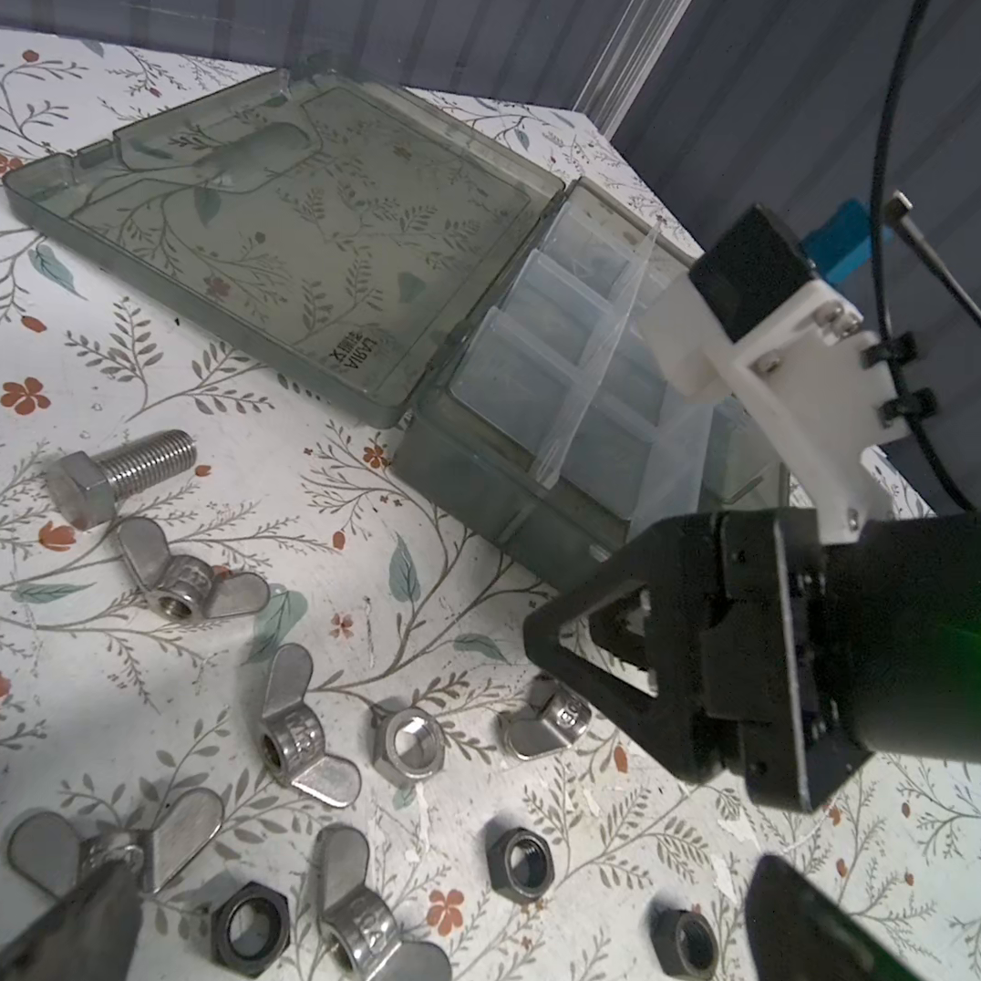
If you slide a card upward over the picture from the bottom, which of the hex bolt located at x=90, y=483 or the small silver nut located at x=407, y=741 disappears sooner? the small silver nut
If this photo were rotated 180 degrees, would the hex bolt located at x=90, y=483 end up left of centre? no
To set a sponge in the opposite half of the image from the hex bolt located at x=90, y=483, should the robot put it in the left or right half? right
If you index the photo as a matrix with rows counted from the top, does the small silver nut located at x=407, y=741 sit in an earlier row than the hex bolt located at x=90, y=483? no
